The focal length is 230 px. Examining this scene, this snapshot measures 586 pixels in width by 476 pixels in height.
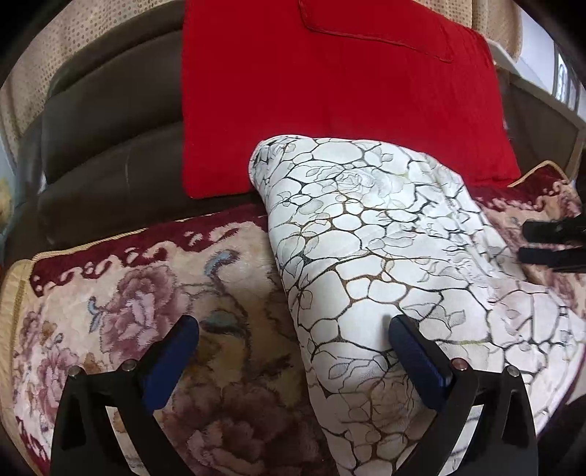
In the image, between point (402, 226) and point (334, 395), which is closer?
point (334, 395)

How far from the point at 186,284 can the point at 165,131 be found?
263 mm

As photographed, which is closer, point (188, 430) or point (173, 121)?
point (188, 430)

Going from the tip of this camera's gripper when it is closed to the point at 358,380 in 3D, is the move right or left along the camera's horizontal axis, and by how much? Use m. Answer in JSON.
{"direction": "right", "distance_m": 0.040}

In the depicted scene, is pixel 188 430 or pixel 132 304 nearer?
pixel 188 430

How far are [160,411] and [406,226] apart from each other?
273mm

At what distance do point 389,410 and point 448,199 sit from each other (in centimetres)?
22.2

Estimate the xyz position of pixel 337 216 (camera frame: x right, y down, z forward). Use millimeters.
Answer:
(37, -28, 176)

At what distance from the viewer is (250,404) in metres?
0.136

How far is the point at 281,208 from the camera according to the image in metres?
0.199

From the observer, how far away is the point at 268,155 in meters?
0.247

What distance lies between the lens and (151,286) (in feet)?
0.720

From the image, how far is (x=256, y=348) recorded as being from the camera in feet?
0.548

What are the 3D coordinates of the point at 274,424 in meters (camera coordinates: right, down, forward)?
(-0.013, 0.125, 0.125)

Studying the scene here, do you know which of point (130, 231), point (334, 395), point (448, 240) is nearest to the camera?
point (334, 395)

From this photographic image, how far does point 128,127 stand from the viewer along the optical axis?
296 mm

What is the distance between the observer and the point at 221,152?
11.69 inches

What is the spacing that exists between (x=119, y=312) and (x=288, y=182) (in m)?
0.239

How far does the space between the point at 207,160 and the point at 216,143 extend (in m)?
0.029

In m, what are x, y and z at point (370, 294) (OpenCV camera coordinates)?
(0.051, 0.028, 0.137)

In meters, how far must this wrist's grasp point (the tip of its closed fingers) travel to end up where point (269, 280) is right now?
0.084

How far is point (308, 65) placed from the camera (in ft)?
0.922

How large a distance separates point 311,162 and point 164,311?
21.3 centimetres

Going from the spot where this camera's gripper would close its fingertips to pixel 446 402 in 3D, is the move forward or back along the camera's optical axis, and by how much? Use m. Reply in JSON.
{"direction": "back", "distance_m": 0.084}

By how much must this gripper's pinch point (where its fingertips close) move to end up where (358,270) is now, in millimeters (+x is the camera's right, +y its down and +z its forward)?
(45, -22, 16)

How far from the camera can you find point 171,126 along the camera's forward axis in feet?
0.957

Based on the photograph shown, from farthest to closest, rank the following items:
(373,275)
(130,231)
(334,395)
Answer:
(130,231), (373,275), (334,395)
